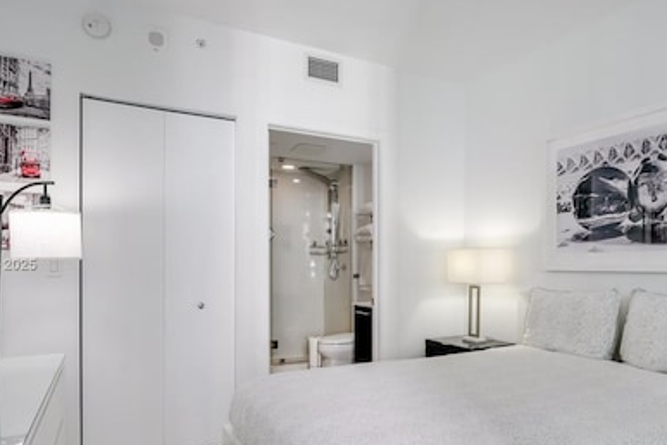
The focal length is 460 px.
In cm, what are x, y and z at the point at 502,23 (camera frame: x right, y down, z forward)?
(110, -127, 304)

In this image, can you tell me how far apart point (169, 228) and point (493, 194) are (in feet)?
7.87

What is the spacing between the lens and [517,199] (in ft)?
11.1

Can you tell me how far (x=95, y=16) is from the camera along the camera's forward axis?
2.91 metres

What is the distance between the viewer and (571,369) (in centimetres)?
211

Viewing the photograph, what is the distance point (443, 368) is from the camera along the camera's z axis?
7.30ft

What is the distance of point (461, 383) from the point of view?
1926mm

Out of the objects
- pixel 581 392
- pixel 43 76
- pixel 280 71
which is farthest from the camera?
pixel 280 71

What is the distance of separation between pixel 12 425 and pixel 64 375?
1520 mm

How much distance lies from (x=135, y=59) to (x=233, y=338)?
184cm

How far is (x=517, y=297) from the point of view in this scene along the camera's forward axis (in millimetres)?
3311

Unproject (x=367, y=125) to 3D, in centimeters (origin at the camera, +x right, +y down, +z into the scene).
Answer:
(28, -73, 364)

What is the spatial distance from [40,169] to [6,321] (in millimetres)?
847

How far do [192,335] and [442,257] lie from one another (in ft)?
6.75

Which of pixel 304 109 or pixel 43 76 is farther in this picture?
pixel 304 109

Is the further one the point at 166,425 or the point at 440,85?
the point at 440,85

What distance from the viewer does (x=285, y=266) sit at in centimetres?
521

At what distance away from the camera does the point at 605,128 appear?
9.06 feet

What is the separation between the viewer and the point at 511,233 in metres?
3.42

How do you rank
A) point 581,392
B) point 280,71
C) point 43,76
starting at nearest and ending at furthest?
point 581,392 < point 43,76 < point 280,71

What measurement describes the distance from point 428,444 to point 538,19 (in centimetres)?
275

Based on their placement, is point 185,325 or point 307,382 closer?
point 307,382

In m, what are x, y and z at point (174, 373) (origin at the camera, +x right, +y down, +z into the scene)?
(-0.99, 0.97, 2.94)
